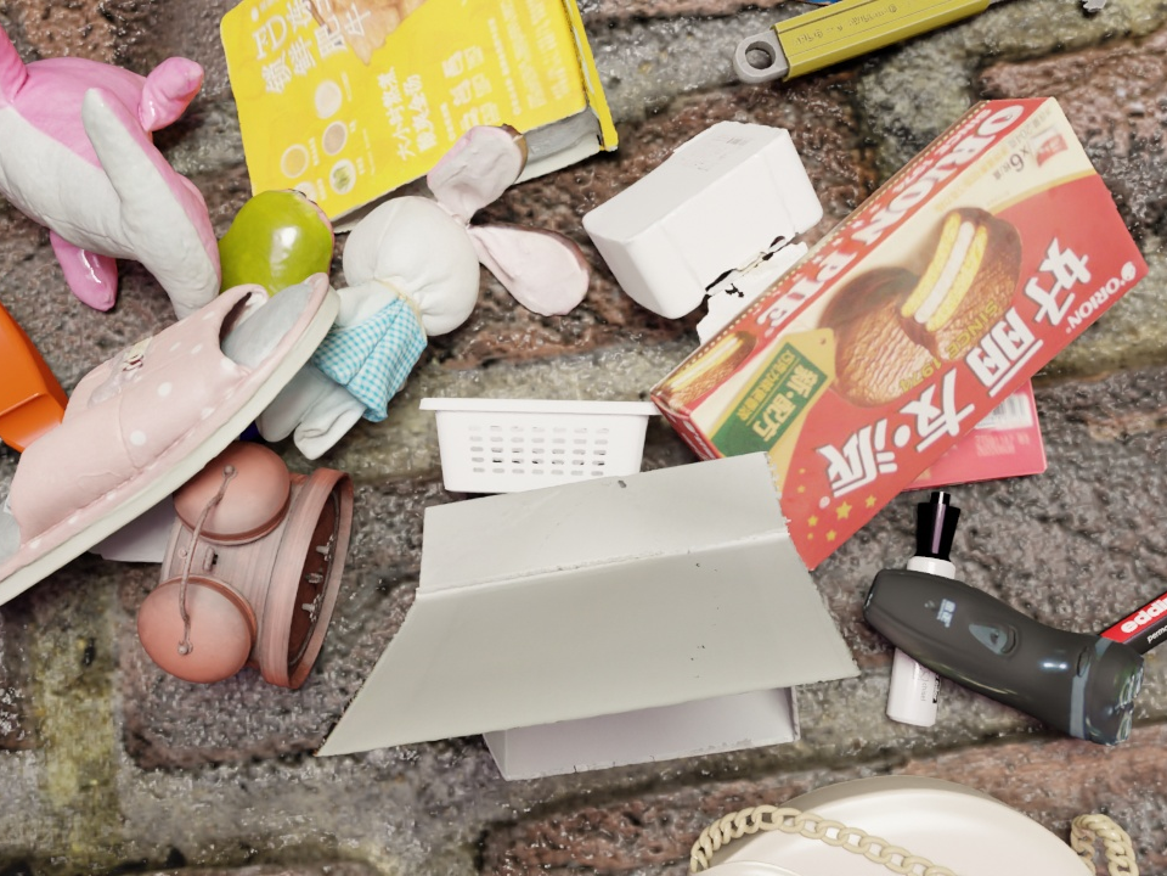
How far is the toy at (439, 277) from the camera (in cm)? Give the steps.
Endpoints: (260, 431), (577, 247)
True span ≈ 20.6 cm
Span in the image = √((577 - 260)² + (431 - 247)²) = 367 px
Focal length ≈ 1120 px
Depth = focal length · true span / span in the image = 1120 · 20.6 / 367 = 62.9 cm
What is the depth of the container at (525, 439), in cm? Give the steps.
Endpoints: (419, 408), (656, 408)
True span ≈ 13.1 cm
Span in the image = 656 - 419 = 237 px
Depth = focal length · true span / span in the image = 1120 · 13.1 / 237 = 61.9 cm
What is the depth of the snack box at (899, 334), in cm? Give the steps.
Endpoints: (698, 457), (1072, 127)
True span ≈ 25.4 cm
Span in the image = √((1072 - 698)² + (457 - 127)²) = 499 px
Depth = focal length · true span / span in the image = 1120 · 25.4 / 499 = 57.0 cm
